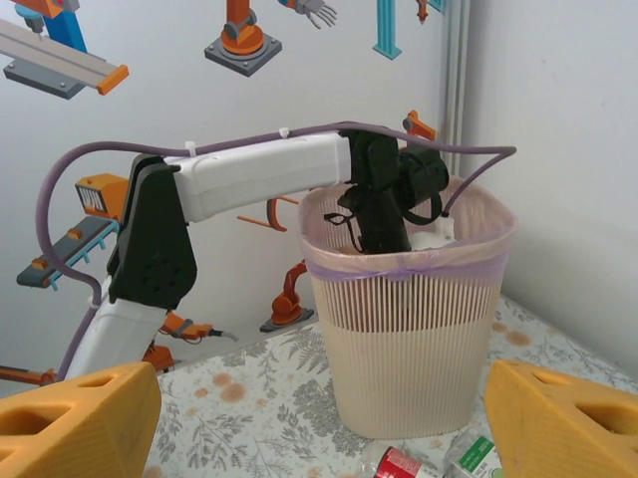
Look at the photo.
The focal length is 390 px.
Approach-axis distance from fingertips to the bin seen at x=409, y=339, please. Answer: 27.4 cm
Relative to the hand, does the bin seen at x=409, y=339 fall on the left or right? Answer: right
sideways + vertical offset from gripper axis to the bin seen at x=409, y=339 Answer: 9.9 cm to the right, 22.3 cm down
